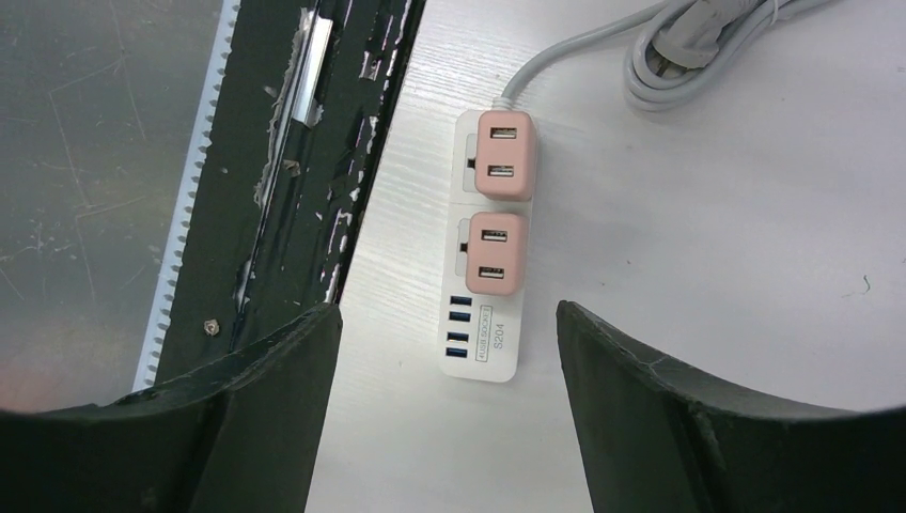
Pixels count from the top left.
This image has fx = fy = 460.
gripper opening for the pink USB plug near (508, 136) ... 2.8 centimetres
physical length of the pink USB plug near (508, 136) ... 4.2 centimetres
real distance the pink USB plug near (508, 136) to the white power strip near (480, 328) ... 11.3 centimetres
